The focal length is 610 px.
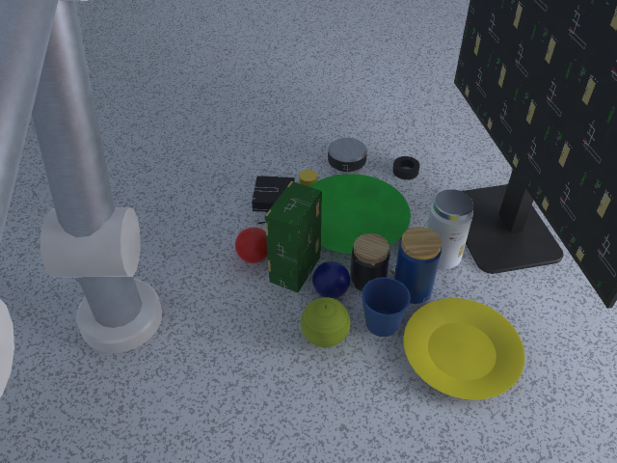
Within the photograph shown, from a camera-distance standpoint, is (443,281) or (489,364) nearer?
(489,364)

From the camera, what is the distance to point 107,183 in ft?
2.804

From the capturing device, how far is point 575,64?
2.892 ft

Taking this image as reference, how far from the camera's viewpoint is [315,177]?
1.269 m

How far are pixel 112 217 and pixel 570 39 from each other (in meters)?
0.711

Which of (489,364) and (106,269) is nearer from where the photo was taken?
(106,269)

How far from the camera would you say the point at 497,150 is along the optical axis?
54.01 inches

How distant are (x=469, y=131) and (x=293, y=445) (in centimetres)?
85.9

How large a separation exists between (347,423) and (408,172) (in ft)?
1.905

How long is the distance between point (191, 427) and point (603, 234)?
66.7 centimetres

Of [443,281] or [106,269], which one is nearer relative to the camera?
[106,269]

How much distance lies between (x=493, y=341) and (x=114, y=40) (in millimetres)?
1323

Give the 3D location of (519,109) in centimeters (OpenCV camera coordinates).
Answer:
(36.6, -21.2, 105.6)

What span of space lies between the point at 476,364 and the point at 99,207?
0.630 m

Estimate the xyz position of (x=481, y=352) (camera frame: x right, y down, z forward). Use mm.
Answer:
(284, 199, 999)

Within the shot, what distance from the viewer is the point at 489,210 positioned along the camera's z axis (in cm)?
122.3

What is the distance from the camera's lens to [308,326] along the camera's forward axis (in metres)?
0.970

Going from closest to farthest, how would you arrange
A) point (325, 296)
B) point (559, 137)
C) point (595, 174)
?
1. point (595, 174)
2. point (559, 137)
3. point (325, 296)

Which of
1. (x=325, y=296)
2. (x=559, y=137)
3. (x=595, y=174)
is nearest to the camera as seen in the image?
(x=595, y=174)

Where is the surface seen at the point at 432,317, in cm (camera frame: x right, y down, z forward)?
(21.2, 14.7, 103.9)

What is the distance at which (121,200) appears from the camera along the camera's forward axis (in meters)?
1.260

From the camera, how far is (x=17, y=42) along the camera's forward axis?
0.626 metres

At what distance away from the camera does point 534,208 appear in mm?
1227
